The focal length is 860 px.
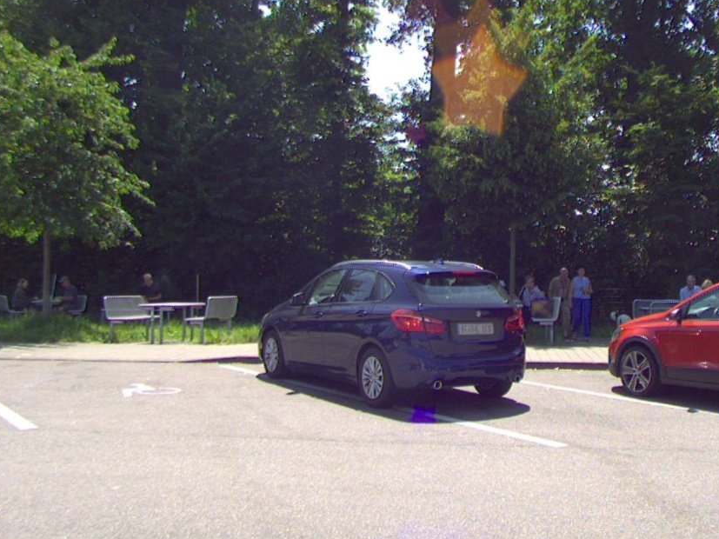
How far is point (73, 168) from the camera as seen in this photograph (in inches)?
724

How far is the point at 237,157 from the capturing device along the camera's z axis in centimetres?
2940

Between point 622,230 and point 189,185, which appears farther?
point 189,185

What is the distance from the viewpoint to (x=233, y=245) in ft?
89.5

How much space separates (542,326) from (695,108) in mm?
10089

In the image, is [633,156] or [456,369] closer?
[456,369]

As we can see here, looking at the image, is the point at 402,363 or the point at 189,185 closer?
the point at 402,363

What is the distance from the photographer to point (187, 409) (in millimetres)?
9073

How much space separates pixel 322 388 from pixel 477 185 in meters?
8.94

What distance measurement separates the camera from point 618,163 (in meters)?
30.6

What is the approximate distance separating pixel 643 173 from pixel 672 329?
59.1 ft

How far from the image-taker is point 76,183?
1926 centimetres

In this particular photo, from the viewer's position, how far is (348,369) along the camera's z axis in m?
9.83

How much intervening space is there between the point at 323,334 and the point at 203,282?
19158 millimetres

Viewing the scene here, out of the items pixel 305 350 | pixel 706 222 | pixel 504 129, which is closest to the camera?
pixel 305 350

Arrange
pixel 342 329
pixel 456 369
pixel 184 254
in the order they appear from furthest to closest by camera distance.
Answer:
pixel 184 254
pixel 342 329
pixel 456 369

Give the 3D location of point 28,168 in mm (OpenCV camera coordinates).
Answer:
(-6908, -2041, 18577)

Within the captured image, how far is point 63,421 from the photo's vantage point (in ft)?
27.5

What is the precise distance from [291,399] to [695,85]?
1888cm

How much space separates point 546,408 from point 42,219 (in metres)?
12.4

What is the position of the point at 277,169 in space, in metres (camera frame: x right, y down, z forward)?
(-2.51, -3.01, 27.16)

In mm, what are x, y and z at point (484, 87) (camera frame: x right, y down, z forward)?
(2651, -3686, 17981)

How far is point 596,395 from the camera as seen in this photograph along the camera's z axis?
10008mm
